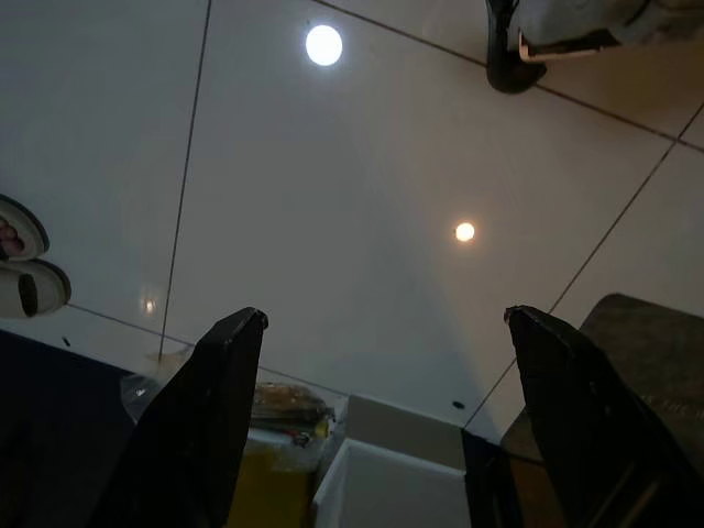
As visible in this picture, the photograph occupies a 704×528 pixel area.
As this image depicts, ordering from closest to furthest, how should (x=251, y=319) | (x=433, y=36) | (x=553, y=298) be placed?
(x=251, y=319)
(x=433, y=36)
(x=553, y=298)

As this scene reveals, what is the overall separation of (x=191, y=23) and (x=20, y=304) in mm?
576

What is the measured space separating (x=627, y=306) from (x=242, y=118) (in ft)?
2.096

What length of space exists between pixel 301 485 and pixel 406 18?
0.840 metres

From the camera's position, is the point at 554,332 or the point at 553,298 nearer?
the point at 554,332

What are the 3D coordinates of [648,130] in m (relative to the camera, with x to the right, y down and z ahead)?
(0.365, -0.162, 0.557)

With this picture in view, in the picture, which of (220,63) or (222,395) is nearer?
(222,395)

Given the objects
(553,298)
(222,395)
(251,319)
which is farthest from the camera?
(553,298)

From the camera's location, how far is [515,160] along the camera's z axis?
1.939ft

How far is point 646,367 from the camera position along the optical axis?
0.747 m

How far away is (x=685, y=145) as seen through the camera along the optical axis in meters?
0.560

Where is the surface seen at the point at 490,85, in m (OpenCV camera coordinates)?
(0.163, -0.215, 0.549)

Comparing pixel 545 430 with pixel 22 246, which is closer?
pixel 545 430

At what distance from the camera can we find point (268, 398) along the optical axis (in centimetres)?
85.6

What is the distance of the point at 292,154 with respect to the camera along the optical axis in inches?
24.54

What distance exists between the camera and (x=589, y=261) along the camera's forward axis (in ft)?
2.146

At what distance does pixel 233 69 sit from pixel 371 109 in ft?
0.605

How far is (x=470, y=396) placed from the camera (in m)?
0.833

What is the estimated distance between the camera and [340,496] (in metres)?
0.713

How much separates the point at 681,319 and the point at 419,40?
0.582 metres

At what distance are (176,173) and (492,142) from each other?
45.1 centimetres

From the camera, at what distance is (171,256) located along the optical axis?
736 millimetres

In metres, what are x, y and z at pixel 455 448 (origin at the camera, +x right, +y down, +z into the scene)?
(0.184, 0.354, 0.830)
